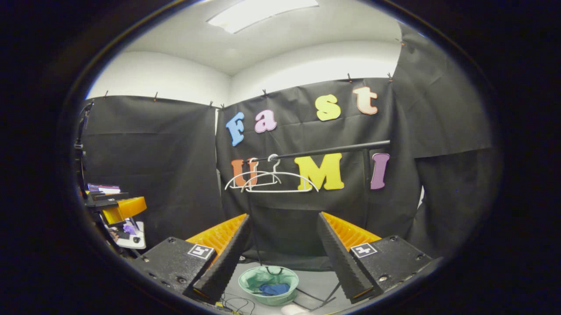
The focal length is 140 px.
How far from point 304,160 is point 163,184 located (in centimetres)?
134.3

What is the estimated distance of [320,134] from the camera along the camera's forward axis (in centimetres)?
103.0

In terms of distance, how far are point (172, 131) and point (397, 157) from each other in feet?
6.329

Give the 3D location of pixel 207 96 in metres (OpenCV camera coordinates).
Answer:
(-1.177, -1.140, 1.779)

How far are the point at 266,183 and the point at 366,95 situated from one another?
3.824 ft

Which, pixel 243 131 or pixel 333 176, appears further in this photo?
pixel 243 131

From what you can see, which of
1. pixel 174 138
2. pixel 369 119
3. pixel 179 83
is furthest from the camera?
pixel 179 83

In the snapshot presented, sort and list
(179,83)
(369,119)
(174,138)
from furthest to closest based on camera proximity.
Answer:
1. (179,83)
2. (174,138)
3. (369,119)

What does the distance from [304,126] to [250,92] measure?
122.9 cm

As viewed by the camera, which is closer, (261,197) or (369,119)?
(369,119)

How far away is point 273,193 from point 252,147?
1.624 feet

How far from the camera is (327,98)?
1029mm

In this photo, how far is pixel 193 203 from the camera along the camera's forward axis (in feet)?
3.818

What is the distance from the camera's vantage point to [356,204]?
0.867m

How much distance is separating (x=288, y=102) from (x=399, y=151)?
102.6 centimetres

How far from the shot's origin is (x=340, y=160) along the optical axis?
36.54 inches

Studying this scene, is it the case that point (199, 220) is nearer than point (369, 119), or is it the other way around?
point (369, 119)

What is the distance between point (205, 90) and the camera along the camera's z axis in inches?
68.79

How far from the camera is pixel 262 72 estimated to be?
5.789 ft

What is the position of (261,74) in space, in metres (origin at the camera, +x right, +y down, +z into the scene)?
(-0.314, -1.504, 1.763)

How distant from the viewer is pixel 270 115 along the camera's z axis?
1207 mm

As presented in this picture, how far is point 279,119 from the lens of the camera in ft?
3.846

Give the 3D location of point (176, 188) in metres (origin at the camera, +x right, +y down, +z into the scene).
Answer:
(-1.038, 0.310, 1.086)
